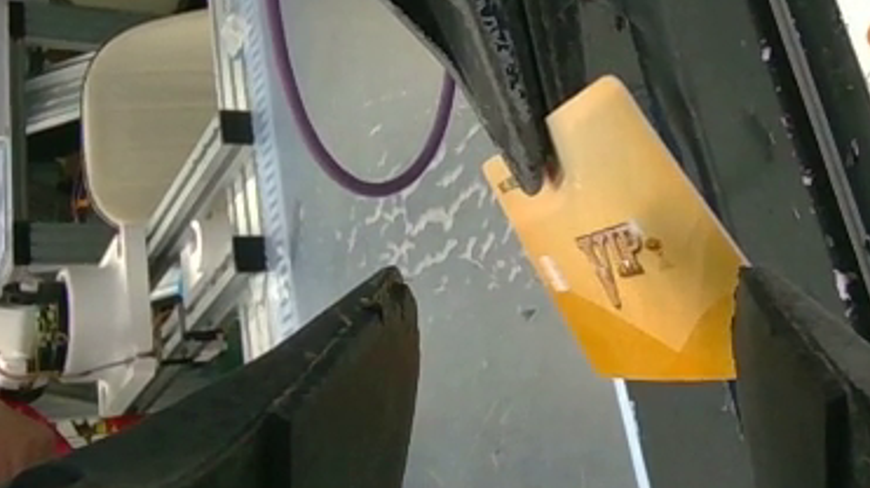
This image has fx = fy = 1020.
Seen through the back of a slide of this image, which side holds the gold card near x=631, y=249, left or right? left
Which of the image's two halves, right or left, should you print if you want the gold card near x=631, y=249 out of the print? left
